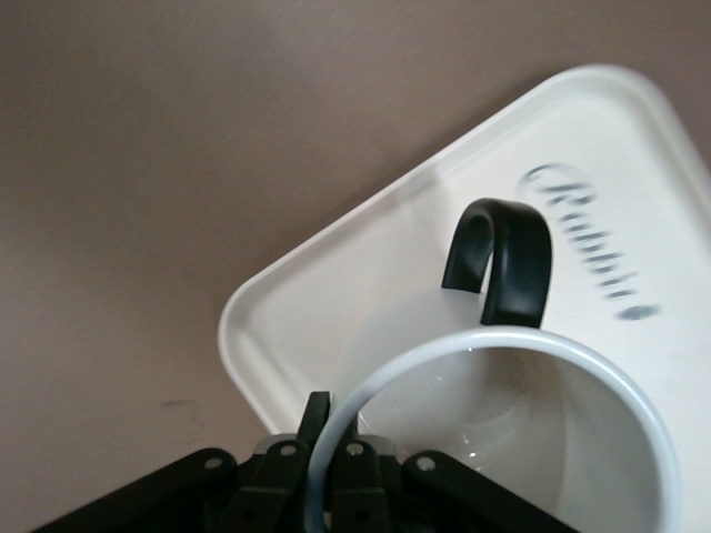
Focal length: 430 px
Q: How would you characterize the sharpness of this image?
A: Somewhat soft and slightly blurry.
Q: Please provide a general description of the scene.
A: A black gripper holds the rim of a white cup with a black handle. Beneath the cup is a white, rounded-corner tray bearing dark decorative lettering. The tray rests on a plain brownish surface.
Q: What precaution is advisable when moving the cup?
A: Maintain a secure grip and keep it upright.
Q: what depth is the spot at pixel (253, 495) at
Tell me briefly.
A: That's 4 in.
